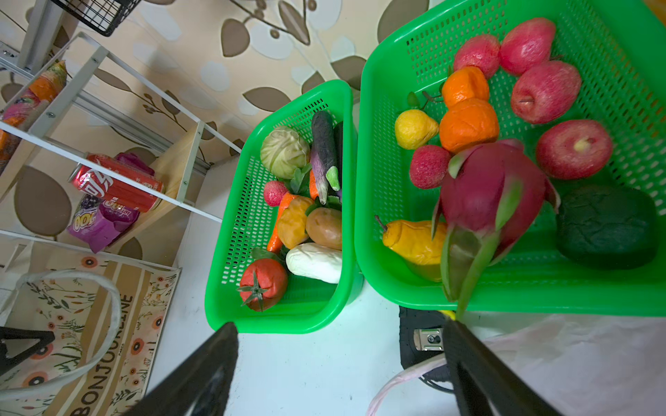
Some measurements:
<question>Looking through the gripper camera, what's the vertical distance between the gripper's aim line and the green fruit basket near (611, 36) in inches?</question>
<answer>4.7 in up</answer>
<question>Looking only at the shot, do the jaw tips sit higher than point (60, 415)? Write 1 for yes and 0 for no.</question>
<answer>1</answer>
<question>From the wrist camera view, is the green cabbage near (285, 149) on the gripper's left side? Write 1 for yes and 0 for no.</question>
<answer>1</answer>
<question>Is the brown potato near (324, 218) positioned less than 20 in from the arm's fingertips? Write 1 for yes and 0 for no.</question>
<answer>1</answer>
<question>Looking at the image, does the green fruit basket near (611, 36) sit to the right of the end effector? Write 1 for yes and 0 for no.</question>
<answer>1</answer>
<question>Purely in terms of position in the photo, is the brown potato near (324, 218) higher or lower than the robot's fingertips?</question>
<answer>higher</answer>
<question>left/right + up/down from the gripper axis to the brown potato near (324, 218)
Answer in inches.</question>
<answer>0.8 in left and 3.3 in down</answer>
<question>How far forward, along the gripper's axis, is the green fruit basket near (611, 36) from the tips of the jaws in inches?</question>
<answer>7.3 in</answer>
